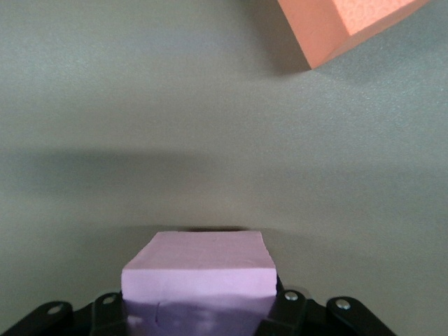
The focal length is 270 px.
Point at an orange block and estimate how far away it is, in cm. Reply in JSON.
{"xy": [329, 27], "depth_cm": 11.8}
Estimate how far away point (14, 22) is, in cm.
17.2
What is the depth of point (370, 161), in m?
0.17
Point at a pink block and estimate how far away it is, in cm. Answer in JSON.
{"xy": [193, 283], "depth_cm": 10.9}
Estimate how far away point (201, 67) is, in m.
0.17
